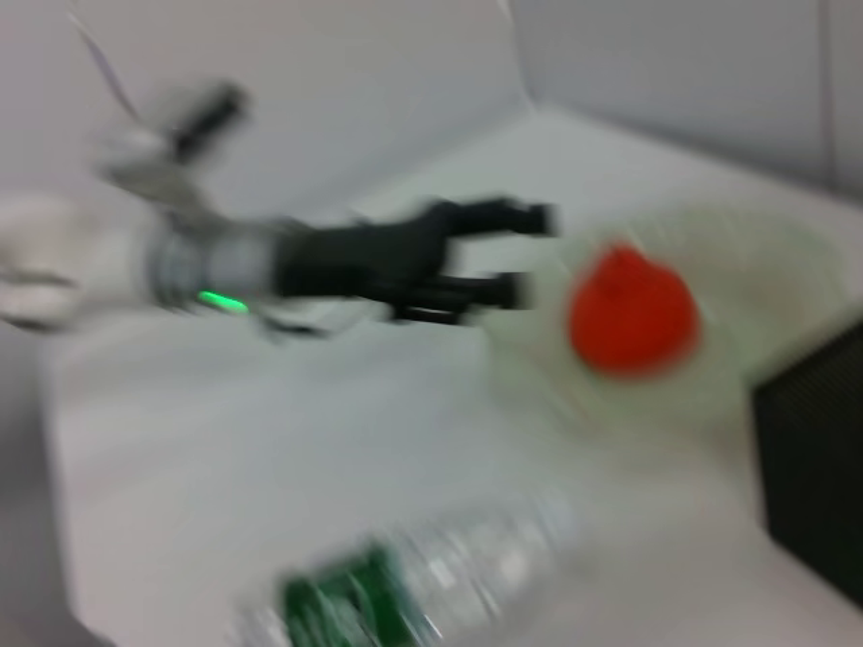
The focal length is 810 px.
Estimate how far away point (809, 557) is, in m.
0.37
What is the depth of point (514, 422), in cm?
50.2
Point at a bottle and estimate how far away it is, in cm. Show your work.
Location: (460, 578)
Edge pixels: (236, 622), (579, 557)
Apparent size = √((579 - 236)² + (622 - 557)²) = 349 px
Physical size ≈ 19.0 cm
Depth = focal length · physical size / apparent size = 810 · 19.0 / 349 = 44.1 cm
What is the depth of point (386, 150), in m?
0.90
